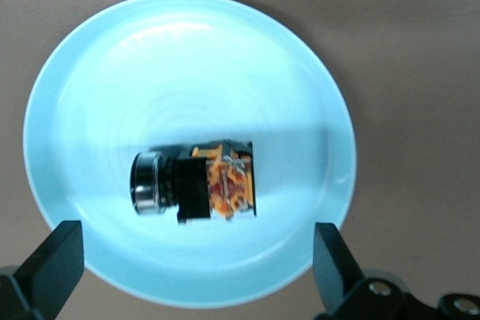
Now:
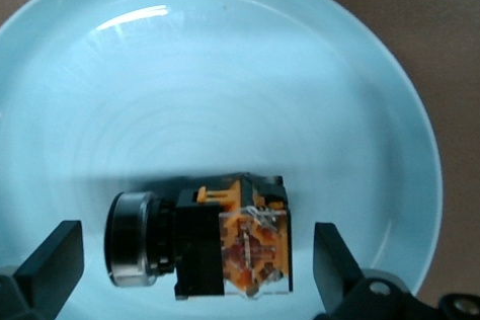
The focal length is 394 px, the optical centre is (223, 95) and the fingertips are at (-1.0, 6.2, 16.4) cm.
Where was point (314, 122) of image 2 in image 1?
[272, 102]
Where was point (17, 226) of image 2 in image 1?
[67, 179]
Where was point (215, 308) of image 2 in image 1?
[205, 228]
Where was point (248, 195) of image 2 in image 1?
[227, 152]
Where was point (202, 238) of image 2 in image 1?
[195, 179]
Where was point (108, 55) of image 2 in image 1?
[132, 58]
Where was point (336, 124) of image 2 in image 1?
[287, 103]
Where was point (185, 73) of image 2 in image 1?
[184, 70]
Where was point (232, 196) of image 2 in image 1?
[216, 153]
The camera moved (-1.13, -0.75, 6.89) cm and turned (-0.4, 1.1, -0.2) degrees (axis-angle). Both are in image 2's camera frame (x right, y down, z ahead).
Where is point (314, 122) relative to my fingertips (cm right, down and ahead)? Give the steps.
Match in image 1: (272, 102)
Lens distortion: small
With the camera's turn undone = (272, 102) rotated by (0.4, -1.1, 0.2) degrees = (264, 99)
Disparity in x = 264 - 314 = -50 px
Pixels from centre = 264 - 223 = 41 px
Depth = (focal length · move right - pixels from centre · move ahead) / disparity = (394 · (-1.13) - 41 · 6.89) / (-50) = (-445.22 - 282.49) / (-50) = -727.71 / (-50) = 14.6 cm
Right of the camera = (x - centre x) · depth / focal length = (314 - 223) · 14.6 / 394 = 3.4 cm
Down from the camera = (y - centre y) · depth / focal length = (122 - 95) · 14.6 / 394 = 1.0 cm
Offset = (right, down, depth) - fingertips = (3.4, 1.0, 14.6) - (-1.0, 6.2, 16.4) = (4.4, -5.2, -1.8) cm
Would the fingertips close on that exact spot? no
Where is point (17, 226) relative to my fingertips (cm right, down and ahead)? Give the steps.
Match in image 1: (67, 179)
Lens distortion: small
With the camera's turn undone = (67, 179) rotated by (0.4, -1.1, 0.2) degrees = (58, 176)
Disparity in y = 176 - 226 = -50 px
Pixels from centre = 176 - 95 = 81 px
Depth = (focal length · move down - pixels from centre · move ahead) / disparity = (394 · (-0.75) - 81 · 6.89) / (-50) = (-295.5 - 558.09) / (-50) = -853.59 / (-50) = 17.1 cm
Right of the camera = (x - centre x) · depth / focal length = (17 - 223) · 17.1 / 394 = -8.9 cm
Down from the camera = (y - centre y) · depth / focal length = (226 - 95) · 17.1 / 394 = 5.7 cm
Offset = (right, down, depth) - fingertips = (-8.9, 5.7, 17.1) - (-1.0, 6.2, 16.4) = (-7.9, -0.5, 0.7) cm
Would the fingertips close on that exact spot? no
